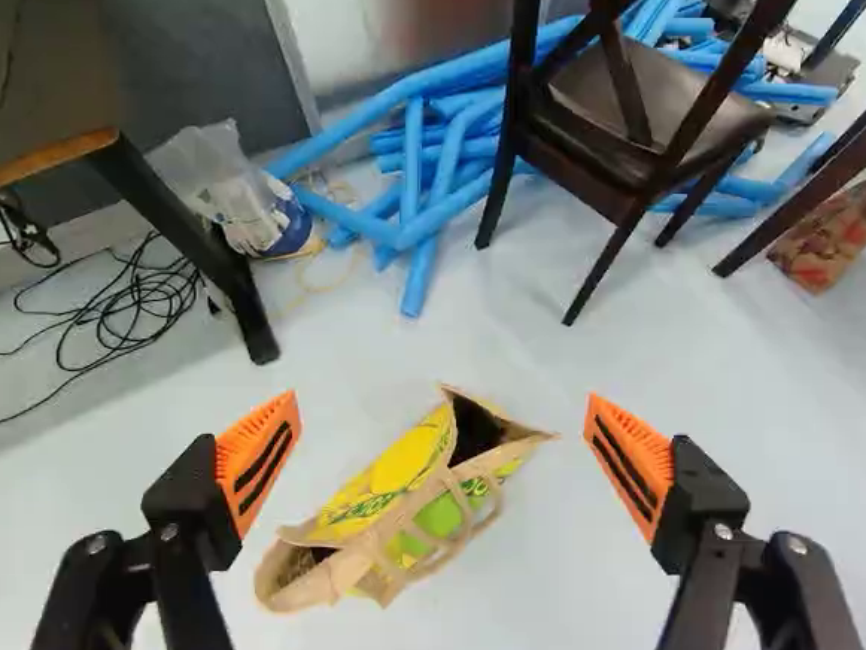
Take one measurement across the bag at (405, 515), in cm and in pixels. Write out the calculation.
Real size ~ 24.4 cm
Opposite edges: (366, 470), (446, 562)
Size in pixels = sqrt((446 - 366)**2 + (562 - 470)**2) = 122 px
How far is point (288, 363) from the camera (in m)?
0.948
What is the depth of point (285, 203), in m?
1.045
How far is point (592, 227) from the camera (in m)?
1.168
